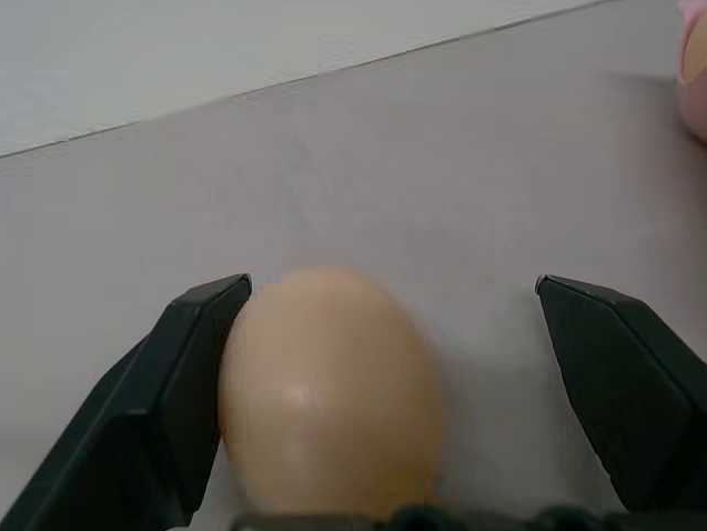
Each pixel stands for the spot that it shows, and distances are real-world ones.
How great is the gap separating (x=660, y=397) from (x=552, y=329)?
1.24 inches

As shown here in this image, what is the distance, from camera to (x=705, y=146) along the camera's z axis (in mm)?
147

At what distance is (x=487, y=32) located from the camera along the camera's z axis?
7.76 inches

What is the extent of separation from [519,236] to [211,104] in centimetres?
12.5

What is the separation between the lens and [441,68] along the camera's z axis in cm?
18.1

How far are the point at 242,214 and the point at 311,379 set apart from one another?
80mm

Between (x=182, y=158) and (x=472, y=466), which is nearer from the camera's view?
(x=472, y=466)

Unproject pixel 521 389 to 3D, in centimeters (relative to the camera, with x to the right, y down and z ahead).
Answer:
(3.7, 2.8, 9.7)

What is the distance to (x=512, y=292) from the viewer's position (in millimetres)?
114

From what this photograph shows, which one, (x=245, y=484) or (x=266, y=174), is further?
(x=266, y=174)

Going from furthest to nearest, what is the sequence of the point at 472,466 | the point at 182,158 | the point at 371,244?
the point at 182,158
the point at 371,244
the point at 472,466

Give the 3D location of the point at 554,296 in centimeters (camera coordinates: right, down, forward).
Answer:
(4.3, 0.7, 9.3)

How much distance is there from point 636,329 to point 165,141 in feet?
0.503

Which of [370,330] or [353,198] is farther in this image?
[353,198]

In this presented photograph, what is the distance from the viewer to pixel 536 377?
9.9 cm

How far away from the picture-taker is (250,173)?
0.478 feet

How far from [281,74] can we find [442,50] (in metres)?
0.070

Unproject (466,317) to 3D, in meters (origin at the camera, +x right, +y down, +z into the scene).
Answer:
(0.028, 0.013, 0.110)

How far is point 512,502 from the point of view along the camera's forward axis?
0.082 metres

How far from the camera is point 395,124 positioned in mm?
159

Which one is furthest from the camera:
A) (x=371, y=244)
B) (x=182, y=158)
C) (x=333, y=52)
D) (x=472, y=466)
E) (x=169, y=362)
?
(x=333, y=52)

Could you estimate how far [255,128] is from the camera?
0.160 m

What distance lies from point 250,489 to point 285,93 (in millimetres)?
147
